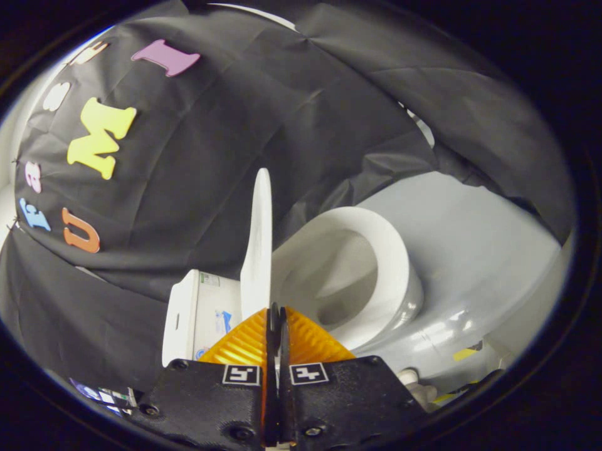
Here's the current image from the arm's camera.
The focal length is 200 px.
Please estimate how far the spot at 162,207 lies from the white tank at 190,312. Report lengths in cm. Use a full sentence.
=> The real-world distance between the spot at 162,207 and the white tank at 190,312 is approximately 66.9 centimetres.
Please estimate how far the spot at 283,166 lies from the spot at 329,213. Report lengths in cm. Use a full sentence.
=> The real-world distance between the spot at 283,166 and the spot at 329,213 is approximately 59.7 centimetres.
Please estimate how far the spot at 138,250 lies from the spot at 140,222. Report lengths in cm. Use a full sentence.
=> The real-world distance between the spot at 138,250 and the spot at 140,222 is approximately 23.5 centimetres.
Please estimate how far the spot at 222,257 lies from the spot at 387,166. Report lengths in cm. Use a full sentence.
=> The real-world distance between the spot at 222,257 and the spot at 387,166 is approximately 111.0 centimetres.
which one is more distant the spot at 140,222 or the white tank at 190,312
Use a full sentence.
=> Of the two, the spot at 140,222 and the white tank at 190,312, the farther is the spot at 140,222.
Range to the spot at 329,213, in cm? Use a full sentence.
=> The estimated depth of the spot at 329,213 from the camera is 45.1 centimetres.
